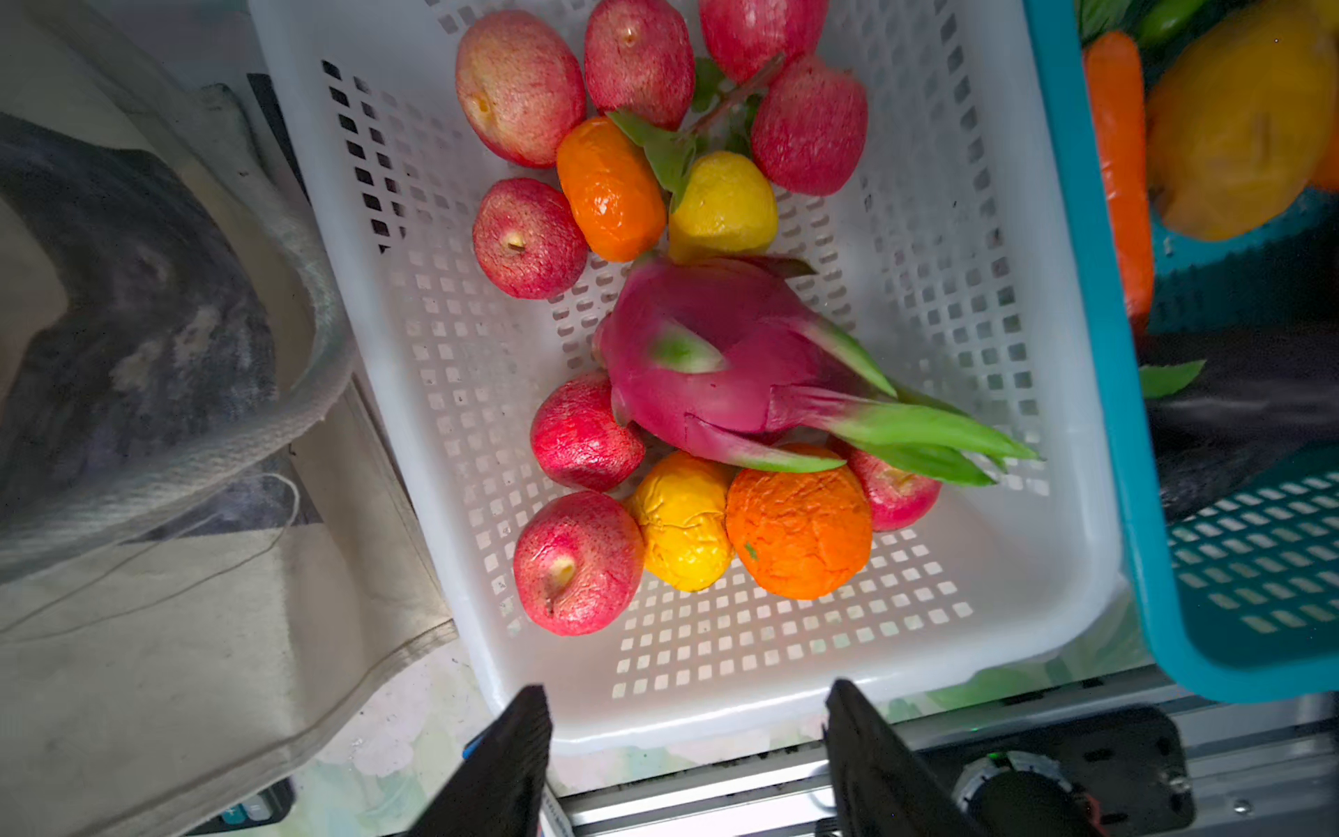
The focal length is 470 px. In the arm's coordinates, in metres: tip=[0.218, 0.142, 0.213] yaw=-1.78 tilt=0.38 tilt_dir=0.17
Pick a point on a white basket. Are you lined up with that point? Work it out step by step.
White basket: pixel (936, 248)
Spot straight below the gripper: (716, 514)
Error right in the picture ~ 0.098 m
Error up in the picture ~ 0.116 m
Picture right, in the arm's axes = (cos(yaw), sin(yaw)) = (cos(-1.78), sin(-1.78)) = (-0.208, -0.978)
Picture up, in the arm's axes = (-sin(yaw), cos(yaw)) = (0.978, -0.208)
Move = error right * picture right + error up * picture up = 0.098 * (-0.208, -0.978) + 0.116 * (0.978, -0.208) = (0.093, -0.120) m
Goal = tip + move = (0.218, 0.142) + (0.093, -0.120) = (0.311, 0.022) m
Distance to move = sqrt(0.093**2 + (-0.120)**2) = 0.152 m
Lined up (within 0.02 m)? 0.152 >= 0.02, so no
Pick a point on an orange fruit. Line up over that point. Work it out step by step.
Orange fruit: pixel (607, 176)
Spot straight below the gripper: (716, 514)
Error right in the picture ~ -0.050 m
Error up in the picture ~ 0.148 m
Picture right, in the arm's axes = (cos(yaw), sin(yaw)) = (cos(-1.78), sin(-1.78)) = (-0.208, -0.978)
Picture up, in the arm's axes = (-sin(yaw), cos(yaw)) = (0.978, -0.208)
Move = error right * picture right + error up * picture up = -0.050 * (-0.208, -0.978) + 0.148 * (0.978, -0.208) = (0.155, 0.018) m
Goal = tip + move = (0.218, 0.142) + (0.155, 0.018) = (0.373, 0.160) m
Distance to move = sqrt(0.155**2 + 0.018**2) = 0.156 m
Already lined up (within 0.02 m)? 0.156 >= 0.02, so no
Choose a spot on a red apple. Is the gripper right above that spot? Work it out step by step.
Red apple: pixel (579, 547)
Spot straight below the gripper: (716, 514)
Error right in the picture ~ -0.058 m
Error up in the picture ~ -0.007 m
Picture right, in the arm's axes = (cos(yaw), sin(yaw)) = (cos(-1.78), sin(-1.78)) = (-0.208, -0.978)
Picture up, in the arm's axes = (-sin(yaw), cos(yaw)) = (0.978, -0.208)
Move = error right * picture right + error up * picture up = -0.058 * (-0.208, -0.978) + (-0.007) * (0.978, -0.208) = (0.005, 0.058) m
Goal = tip + move = (0.218, 0.142) + (0.005, 0.058) = (0.223, 0.200) m
Distance to move = sqrt(0.005**2 + 0.058**2) = 0.058 m
Lined up (within 0.02 m)? 0.058 >= 0.02, so no
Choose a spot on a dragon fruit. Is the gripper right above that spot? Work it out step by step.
Dragon fruit: pixel (727, 364)
Spot straight below the gripper: (716, 514)
Error right in the picture ~ 0.007 m
Error up in the picture ~ 0.067 m
Picture right, in the arm's axes = (cos(yaw), sin(yaw)) = (cos(-1.78), sin(-1.78)) = (-0.208, -0.978)
Picture up, in the arm's axes = (-sin(yaw), cos(yaw)) = (0.978, -0.208)
Move = error right * picture right + error up * picture up = 0.007 * (-0.208, -0.978) + 0.067 * (0.978, -0.208) = (0.064, -0.021) m
Goal = tip + move = (0.218, 0.142) + (0.064, -0.021) = (0.282, 0.121) m
Distance to move = sqrt(0.064**2 + (-0.021)**2) = 0.067 m
Lined up (within 0.02 m)? 0.067 >= 0.02, so no
